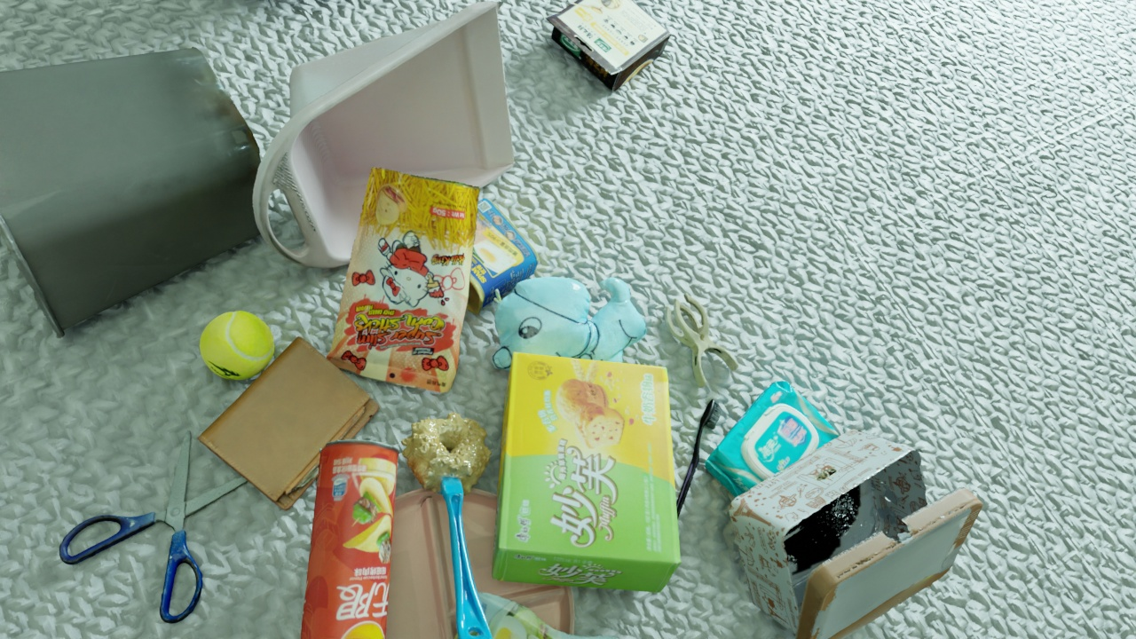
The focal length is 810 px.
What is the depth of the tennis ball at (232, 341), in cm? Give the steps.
Edge pixels: (199, 345), (275, 345)
Actual size parallel to the image plane ≈ 7.2 cm
Size in the image = 275 - 199 = 76 px
Depth = focal length × actual size / size in the image = 810 × 7.2 / 76 = 76.7 cm
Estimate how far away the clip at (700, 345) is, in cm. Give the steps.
Edge pixels: (666, 309), (706, 383)
Actual size parallel to the image plane ≈ 9.2 cm
Size in the image = √((706 - 666)² + (383 - 309)²) = 84 px
Depth = focal length × actual size / size in the image = 810 × 9.2 / 84 = 88.7 cm
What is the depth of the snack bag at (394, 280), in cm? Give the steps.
Edge pixels: (428, 177), (386, 381)
Actual size parallel to the image plane ≈ 20.4 cm
Size in the image = √((428 - 386)² + (381 - 177)²) = 208 px
Depth = focal length × actual size / size in the image = 810 × 20.4 / 208 = 79.4 cm
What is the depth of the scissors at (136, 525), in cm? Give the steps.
Edge pixels: (244, 478), (162, 620)
Actual size parallel to the image plane ≈ 14.4 cm
Size in the image = √((244 - 162)² + (620 - 478)²) = 164 px
Depth = focal length × actual size / size in the image = 810 × 14.4 / 164 = 71.1 cm
